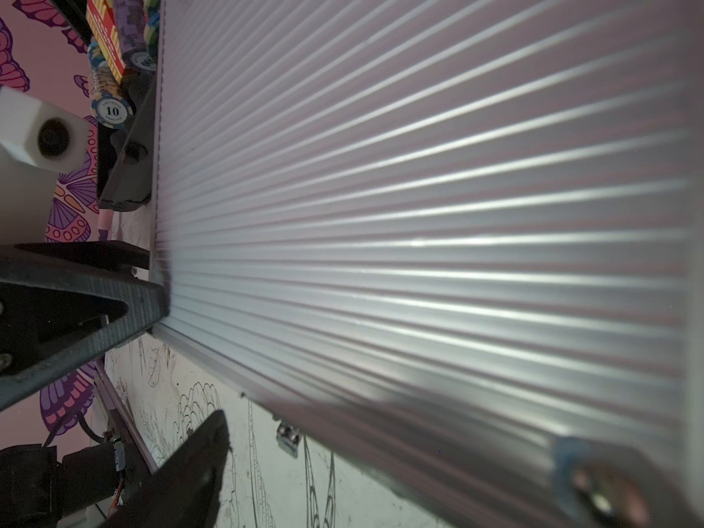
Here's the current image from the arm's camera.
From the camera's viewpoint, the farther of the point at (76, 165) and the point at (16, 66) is the point at (16, 66).
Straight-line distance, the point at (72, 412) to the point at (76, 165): 27 inches.
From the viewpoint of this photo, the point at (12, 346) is 5 inches away.
